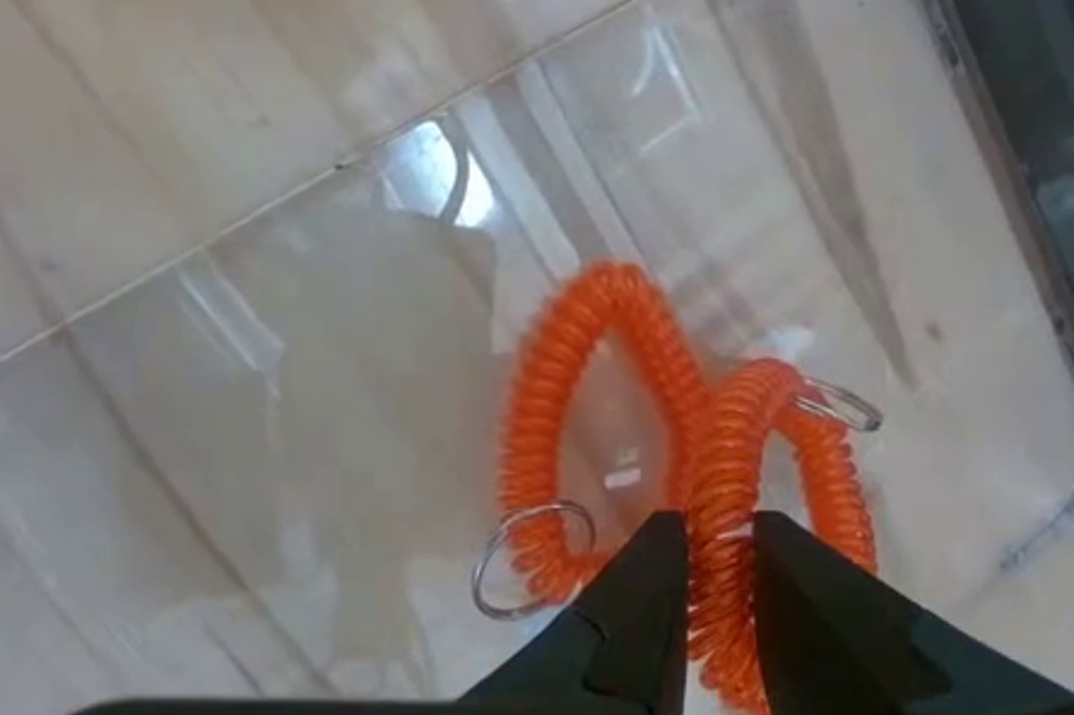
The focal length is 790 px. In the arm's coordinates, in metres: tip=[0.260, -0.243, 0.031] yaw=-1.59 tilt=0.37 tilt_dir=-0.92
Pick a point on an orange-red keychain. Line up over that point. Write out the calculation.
Orange-red keychain: at (726, 477)
Where the gripper would land: (637, 470)
Offset right in the picture ≈ 0.002 m
Offset up in the picture ≈ 0.007 m
Picture right, in the arm's axes = (cos(yaw), sin(yaw)) = (cos(-1.59), sin(-1.59)) = (-0.019, -1.000)
Picture up, in the arm's axes = (-sin(yaw), cos(yaw)) = (1.000, -0.019)
Move = offset right * picture right + offset up * picture up = 0.002 * (-0.019, -1.000) + 0.007 * (1.000, -0.019) = (0.007, -0.002) m
Goal = tip + move = (0.260, -0.243) + (0.007, -0.002) = (0.267, -0.245) m
Length of the move = sqrt(0.007^2 + (-0.002)^2) = 0.007 m
Lined up before moving (within 0.02 m)? 0.007 < 0.02, so yes
